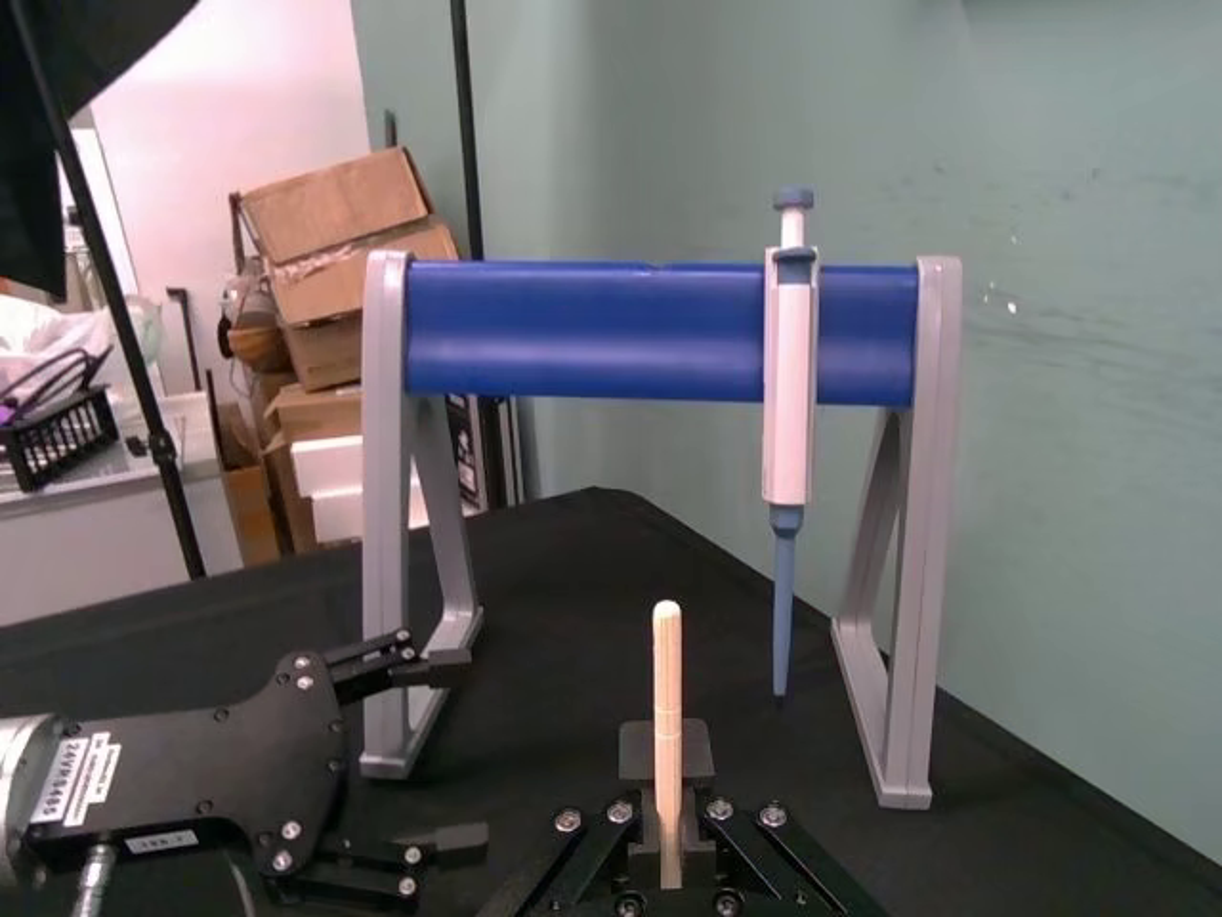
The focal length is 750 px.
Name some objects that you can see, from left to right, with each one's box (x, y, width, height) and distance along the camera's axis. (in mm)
1. black plastic basket: [0, 386, 118, 107], 988 mm
2. white plastic bag: [0, 294, 160, 105], 1100 mm
3. cardboard box: [223, 464, 58, 103], 1959 mm
4. cardboard box: [241, 149, 215, 176], 1547 mm
5. cardboard box: [263, 434, 56, 120], 1854 mm
6. cardboard box: [267, 384, 94, 61], 1563 mm
7. cardboard box: [283, 313, 78, 79], 1608 mm
8. blue and gray pipette stand: [361, 191, 601, 617], 342 mm
9. blue and white pipette: [762, 187, 57, 516], 342 mm

